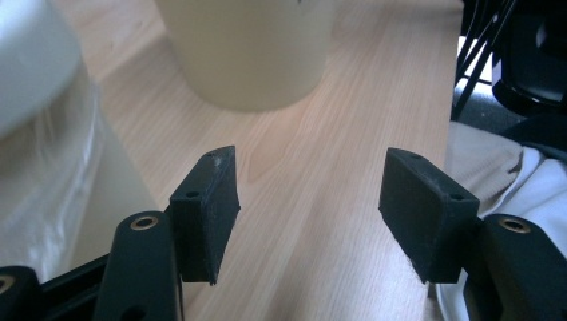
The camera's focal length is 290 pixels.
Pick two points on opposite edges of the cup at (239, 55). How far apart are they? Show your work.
Real span ~ 12.4 cm
Edges: (177, 55), (325, 55)
Span in the image = 325 - 177 = 148 px
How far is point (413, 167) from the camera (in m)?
0.086
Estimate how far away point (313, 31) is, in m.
0.215
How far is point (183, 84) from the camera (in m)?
0.273
